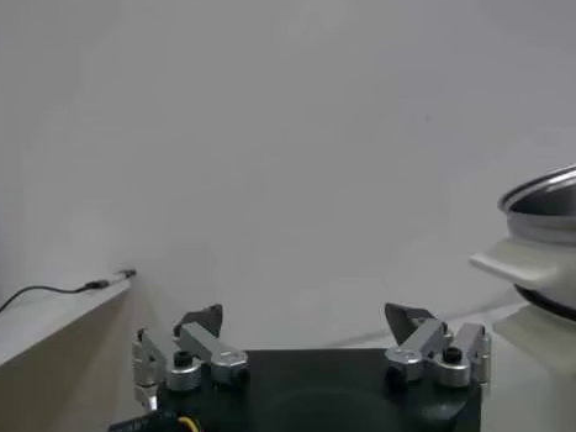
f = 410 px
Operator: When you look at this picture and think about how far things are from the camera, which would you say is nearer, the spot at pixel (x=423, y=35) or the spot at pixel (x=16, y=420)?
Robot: spot at pixel (x=423, y=35)
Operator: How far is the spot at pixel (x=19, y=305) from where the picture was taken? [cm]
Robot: 71.1
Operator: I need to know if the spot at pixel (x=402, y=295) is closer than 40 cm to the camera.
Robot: No
